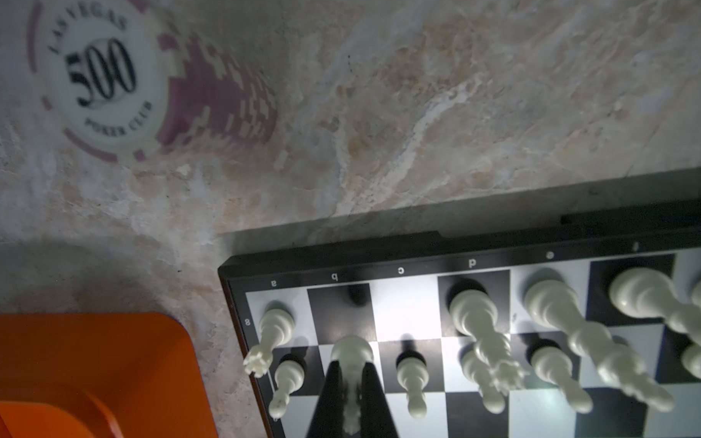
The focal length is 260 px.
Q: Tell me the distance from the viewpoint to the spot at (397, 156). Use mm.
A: The spot at (397, 156) appears at a camera distance of 125 mm.
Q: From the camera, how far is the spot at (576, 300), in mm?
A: The spot at (576, 300) lies at roughly 107 mm from the camera.
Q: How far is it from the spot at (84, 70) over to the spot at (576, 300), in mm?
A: A string stretched from the spot at (84, 70) to the spot at (576, 300) would measure 177 mm.
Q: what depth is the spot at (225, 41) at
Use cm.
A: From where the picture was taken, the spot at (225, 41) is about 12.0 cm away.
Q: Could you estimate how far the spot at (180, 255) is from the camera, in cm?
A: The spot at (180, 255) sits 15.1 cm from the camera.
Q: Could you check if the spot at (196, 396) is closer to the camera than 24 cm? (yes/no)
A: Yes.
